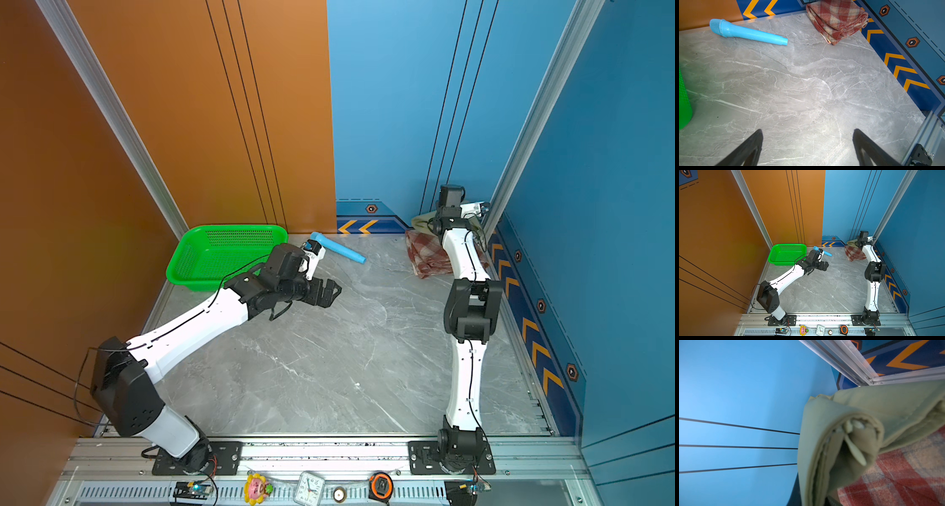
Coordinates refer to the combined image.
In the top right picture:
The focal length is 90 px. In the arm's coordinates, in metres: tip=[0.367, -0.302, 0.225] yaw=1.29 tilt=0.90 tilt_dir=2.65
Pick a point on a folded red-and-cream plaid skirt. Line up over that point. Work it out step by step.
Folded red-and-cream plaid skirt: at (837, 18)
Where the gripper would land: (789, 128)
Error right in the image ≈ 0.167 m
Error up in the image ≈ 0.400 m
Image right, in the arm's axes = (cos(yaw), sin(yaw)) = (cos(1.29), sin(1.29)) = (0.277, 0.961)
Image up, in the arm's axes = (-sin(yaw), cos(yaw)) = (-0.961, 0.277)
Move = error right × image right + error up × image up = 0.167 × (0.277, 0.961) + 0.400 × (-0.961, 0.277) = (-0.338, 0.271) m
New position = tip + move = (0.367, -0.302) + (-0.338, 0.271) = (0.029, -0.031) m
Distance to move = √((-0.338)² + 0.271²) = 0.433 m
Lined up before the move (within 0.02 m)? 0.433 ≥ 0.02, so no
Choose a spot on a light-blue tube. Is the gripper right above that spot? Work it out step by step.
Light-blue tube: at (748, 33)
Where the gripper would land: (789, 128)
Error right in the image ≈ -0.161 m
Error up in the image ≈ 0.272 m
Image right, in the arm's axes = (cos(yaw), sin(yaw)) = (cos(1.29), sin(1.29)) = (0.277, 0.961)
Image up, in the arm's axes = (-sin(yaw), cos(yaw)) = (-0.961, 0.277)
Move = error right × image right + error up × image up = -0.161 × (0.277, 0.961) + 0.272 × (-0.961, 0.277) = (-0.306, -0.079) m
New position = tip + move = (0.367, -0.302) + (-0.306, -0.079) = (0.061, -0.381) m
Distance to move = √((-0.306)² + (-0.079)²) = 0.316 m
Lined up (within 0.02 m)? 0.316 ≥ 0.02, so no
